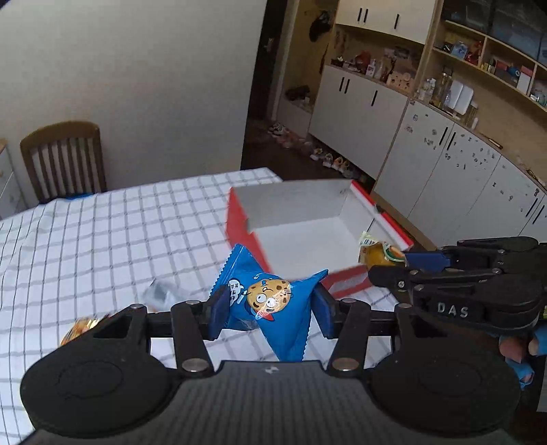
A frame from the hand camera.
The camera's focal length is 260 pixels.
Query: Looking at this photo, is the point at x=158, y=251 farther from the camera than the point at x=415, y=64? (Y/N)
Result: N
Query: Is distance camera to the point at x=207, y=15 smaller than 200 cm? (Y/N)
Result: Y
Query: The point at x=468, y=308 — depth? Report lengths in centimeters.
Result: The point at x=468, y=308 lies at roughly 10.5 cm from the camera.
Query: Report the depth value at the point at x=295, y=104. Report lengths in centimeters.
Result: Looking through the camera, the point at x=295, y=104 is about 270.1 cm away.
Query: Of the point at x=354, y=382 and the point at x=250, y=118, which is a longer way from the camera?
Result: Of the point at x=354, y=382 and the point at x=250, y=118, the more distant from the viewpoint is the point at x=250, y=118.
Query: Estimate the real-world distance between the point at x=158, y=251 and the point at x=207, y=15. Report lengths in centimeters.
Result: Taking depth into account, the point at x=158, y=251 and the point at x=207, y=15 are 106.8 cm apart.
